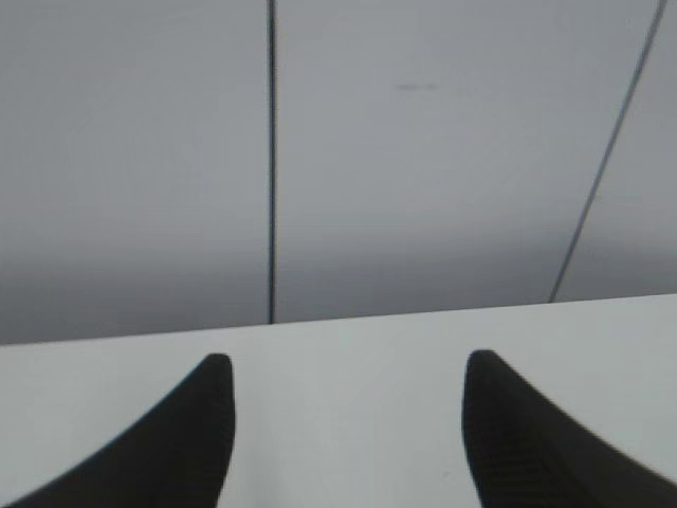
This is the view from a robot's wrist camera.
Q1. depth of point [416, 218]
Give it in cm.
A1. 60.2 centimeters

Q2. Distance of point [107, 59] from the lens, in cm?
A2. 43.5 centimeters

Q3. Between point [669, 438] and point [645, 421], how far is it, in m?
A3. 0.022 meters

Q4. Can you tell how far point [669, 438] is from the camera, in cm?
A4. 47.7 centimeters

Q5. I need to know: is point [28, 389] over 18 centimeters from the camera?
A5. yes

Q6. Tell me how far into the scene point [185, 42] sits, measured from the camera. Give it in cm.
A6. 44.1 centimeters

